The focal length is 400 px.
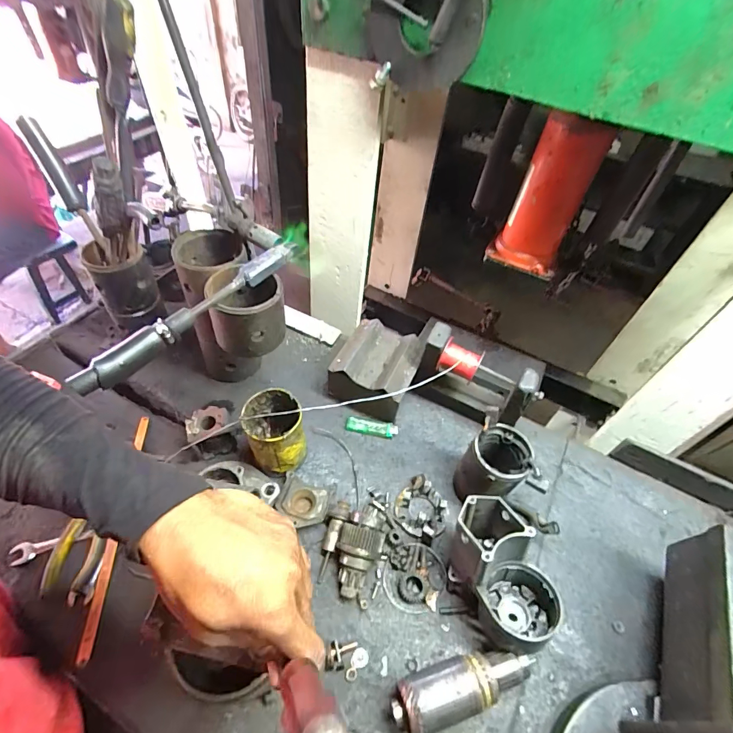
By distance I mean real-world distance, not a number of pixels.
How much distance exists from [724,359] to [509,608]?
1.525 ft

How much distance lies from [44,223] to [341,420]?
80.39 inches

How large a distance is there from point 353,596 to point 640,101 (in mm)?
630

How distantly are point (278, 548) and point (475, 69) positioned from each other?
56.3 centimetres

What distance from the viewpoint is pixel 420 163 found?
35.17 inches

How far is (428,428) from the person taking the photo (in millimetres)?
640

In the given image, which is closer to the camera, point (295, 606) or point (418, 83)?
point (295, 606)

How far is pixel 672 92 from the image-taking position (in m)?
0.408

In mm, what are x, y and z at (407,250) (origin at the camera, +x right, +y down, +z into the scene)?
(111, -312, 1078)

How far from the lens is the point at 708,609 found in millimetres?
393

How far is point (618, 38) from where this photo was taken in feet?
1.305

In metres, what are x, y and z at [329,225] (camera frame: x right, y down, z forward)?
(-0.070, -0.269, 0.764)

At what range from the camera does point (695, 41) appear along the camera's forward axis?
381 mm

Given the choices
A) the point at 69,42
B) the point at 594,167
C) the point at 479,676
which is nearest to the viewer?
the point at 479,676

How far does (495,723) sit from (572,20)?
730 mm

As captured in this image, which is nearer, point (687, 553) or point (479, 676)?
point (479, 676)

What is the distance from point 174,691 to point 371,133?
2.455ft

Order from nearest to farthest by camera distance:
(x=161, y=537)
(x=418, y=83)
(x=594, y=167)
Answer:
(x=161, y=537) → (x=418, y=83) → (x=594, y=167)

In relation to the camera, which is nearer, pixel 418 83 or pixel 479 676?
pixel 479 676

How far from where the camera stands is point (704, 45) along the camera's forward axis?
1.244 feet

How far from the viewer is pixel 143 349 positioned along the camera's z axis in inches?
15.62

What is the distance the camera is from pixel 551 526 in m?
0.512

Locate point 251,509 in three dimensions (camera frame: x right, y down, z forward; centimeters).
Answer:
(-8.4, 10.4, 29.0)
